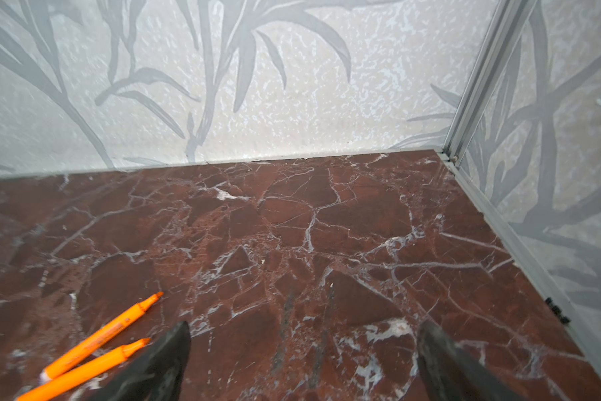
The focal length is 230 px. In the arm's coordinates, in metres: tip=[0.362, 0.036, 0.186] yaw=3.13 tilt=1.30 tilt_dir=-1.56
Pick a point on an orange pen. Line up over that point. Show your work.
Orange pen: pixel (83, 349)
Going straight down, the gripper lands: below the picture
Error right in the picture: about -0.261 m
Error up in the picture: about 0.049 m
Picture right, in the arm's axes = (cos(yaw), sin(yaw)) = (cos(3.13), sin(3.13)) = (-1.000, 0.012)
Picture up, in the arm's axes = (-sin(yaw), cos(yaw)) = (-0.012, -1.000)
Move = error right * picture right + error up * picture up = -0.261 * (-1.000, 0.012) + 0.049 * (-0.012, -1.000) = (0.260, -0.052) m
Target = tip + move = (0.362, 0.036) + (0.260, -0.052) = (0.622, -0.016) m
Distance to move = sqrt(0.260^2 + (-0.052)^2) = 0.265 m
Lined up already (within 0.02 m)? 0.265 >= 0.02, so no
